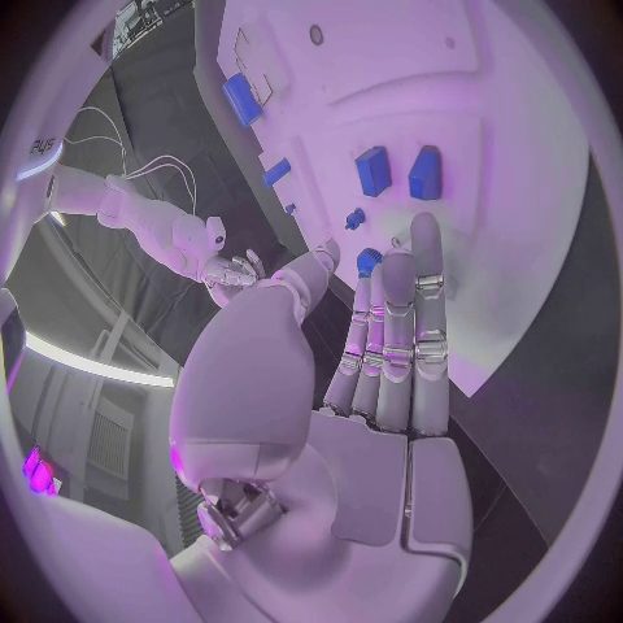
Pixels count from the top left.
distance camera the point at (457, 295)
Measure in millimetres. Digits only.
109
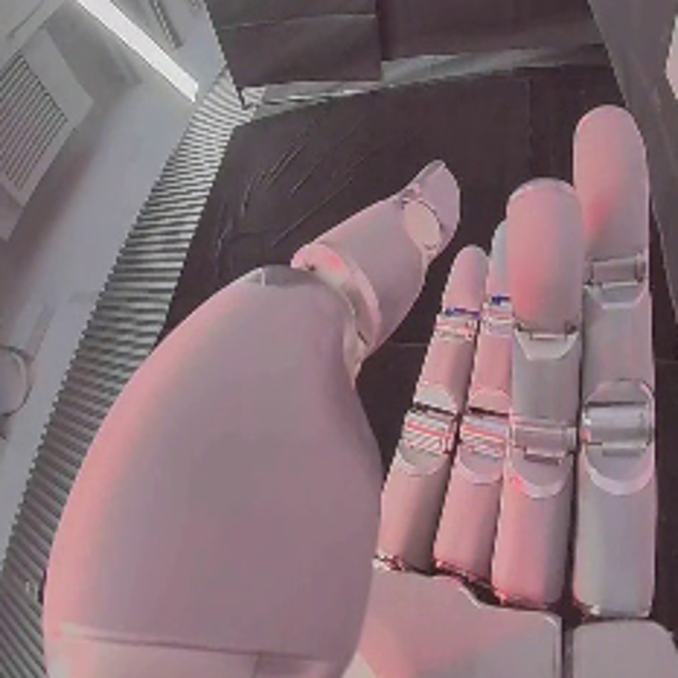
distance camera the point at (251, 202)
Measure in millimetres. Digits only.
1178
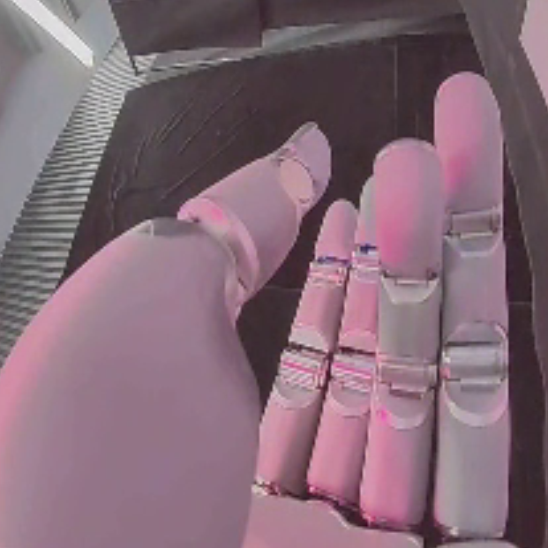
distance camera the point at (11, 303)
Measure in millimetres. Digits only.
1057
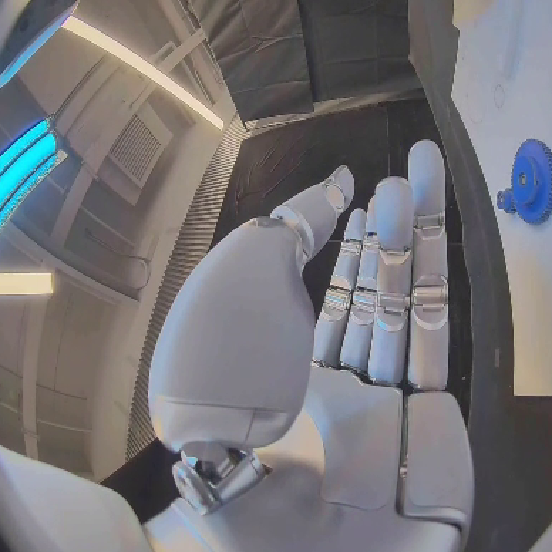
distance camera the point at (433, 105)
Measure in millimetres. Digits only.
282
